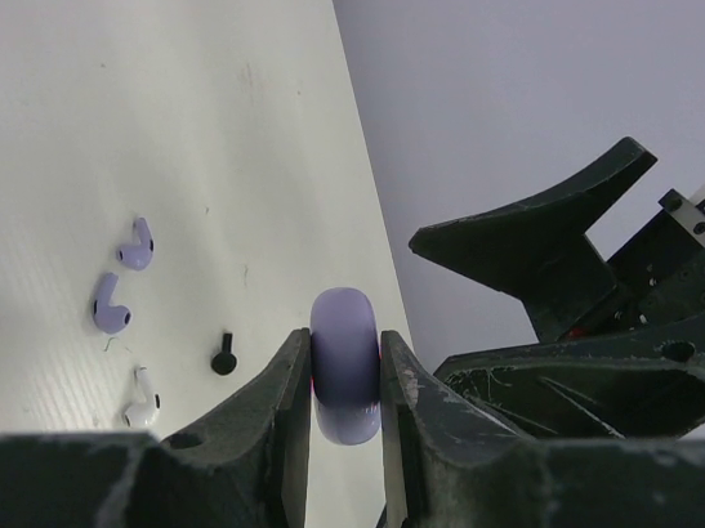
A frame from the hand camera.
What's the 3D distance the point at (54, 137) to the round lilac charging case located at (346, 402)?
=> 20.5 cm
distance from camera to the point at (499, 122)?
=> 69.4 cm
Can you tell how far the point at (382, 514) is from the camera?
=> 54.9 cm
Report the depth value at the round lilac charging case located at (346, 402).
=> 14.1 cm
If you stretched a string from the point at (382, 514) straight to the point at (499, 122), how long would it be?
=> 52.2 cm
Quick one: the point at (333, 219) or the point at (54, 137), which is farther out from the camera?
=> the point at (333, 219)
